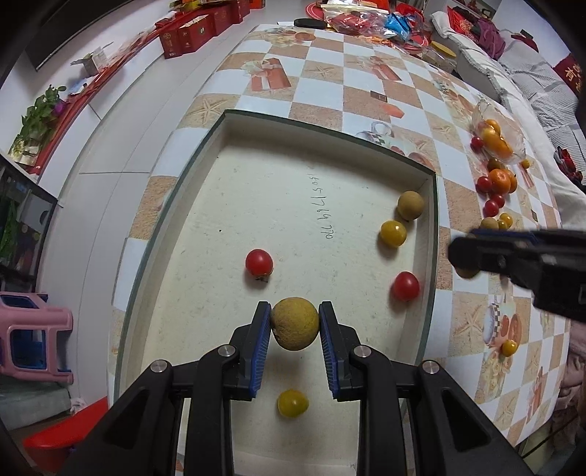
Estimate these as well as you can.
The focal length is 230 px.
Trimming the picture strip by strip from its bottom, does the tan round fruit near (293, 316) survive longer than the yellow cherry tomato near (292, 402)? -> Yes.
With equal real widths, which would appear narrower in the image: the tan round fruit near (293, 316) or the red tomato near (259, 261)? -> The red tomato.
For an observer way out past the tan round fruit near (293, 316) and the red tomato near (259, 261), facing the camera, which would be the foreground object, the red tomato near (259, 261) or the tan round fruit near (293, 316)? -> The red tomato.
